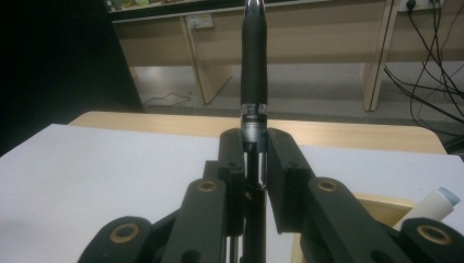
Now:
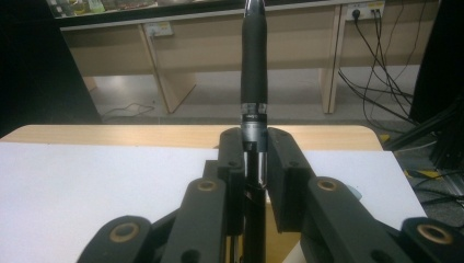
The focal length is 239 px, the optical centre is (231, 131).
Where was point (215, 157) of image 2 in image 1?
hidden
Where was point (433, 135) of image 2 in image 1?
out of view
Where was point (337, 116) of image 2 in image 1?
[380, 114]
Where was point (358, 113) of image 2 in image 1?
[403, 112]
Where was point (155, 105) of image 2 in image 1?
[192, 96]
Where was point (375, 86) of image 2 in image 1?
[426, 83]
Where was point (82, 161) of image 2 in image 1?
[141, 146]
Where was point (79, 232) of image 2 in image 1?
[145, 210]
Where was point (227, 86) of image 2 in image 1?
hidden
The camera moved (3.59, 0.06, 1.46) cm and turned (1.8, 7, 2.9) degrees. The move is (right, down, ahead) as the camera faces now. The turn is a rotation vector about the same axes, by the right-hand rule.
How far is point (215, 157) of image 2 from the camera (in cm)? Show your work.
In image 1: hidden, so can't triangulate
Estimated depth ~ 37.0 cm
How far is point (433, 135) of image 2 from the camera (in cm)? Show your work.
In image 1: out of view, so can't triangulate
Estimated depth ~ 134.3 cm
